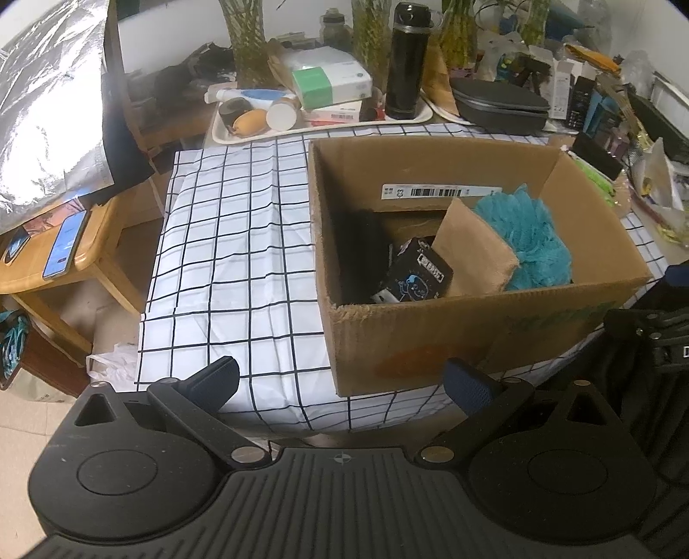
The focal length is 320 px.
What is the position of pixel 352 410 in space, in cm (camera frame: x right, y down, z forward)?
(1.1, 13.1, 31.9)

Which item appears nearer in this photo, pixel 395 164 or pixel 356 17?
pixel 395 164

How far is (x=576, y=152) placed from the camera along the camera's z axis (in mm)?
490

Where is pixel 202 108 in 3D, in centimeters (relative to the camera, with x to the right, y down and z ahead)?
(-39.8, -50.8, 74.5)

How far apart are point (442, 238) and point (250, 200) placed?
0.936ft

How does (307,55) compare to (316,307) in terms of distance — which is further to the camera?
(307,55)

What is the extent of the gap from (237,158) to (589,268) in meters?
0.525

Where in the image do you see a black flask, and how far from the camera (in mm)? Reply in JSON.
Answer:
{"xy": [407, 60], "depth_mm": 450}

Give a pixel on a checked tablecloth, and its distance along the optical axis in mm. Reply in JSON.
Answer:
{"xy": [232, 257], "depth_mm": 379}

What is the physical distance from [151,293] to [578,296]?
1.436 ft

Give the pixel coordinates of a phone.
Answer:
(64, 245)

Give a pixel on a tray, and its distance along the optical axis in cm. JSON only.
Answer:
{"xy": [318, 125], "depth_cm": 53.3}

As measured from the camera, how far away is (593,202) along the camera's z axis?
22.3cm

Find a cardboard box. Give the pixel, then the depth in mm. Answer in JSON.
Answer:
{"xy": [452, 340], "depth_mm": 183}

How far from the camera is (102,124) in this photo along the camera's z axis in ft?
1.307

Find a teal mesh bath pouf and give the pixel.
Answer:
(530, 236)

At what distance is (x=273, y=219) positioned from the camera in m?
0.407

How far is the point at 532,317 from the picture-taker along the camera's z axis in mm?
172

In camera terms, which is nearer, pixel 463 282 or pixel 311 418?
pixel 463 282

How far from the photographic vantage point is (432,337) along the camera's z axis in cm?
17.6

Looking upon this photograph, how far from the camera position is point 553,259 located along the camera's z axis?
0.239m

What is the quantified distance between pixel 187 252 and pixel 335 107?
366 mm

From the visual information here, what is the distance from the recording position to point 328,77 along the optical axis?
0.485 metres
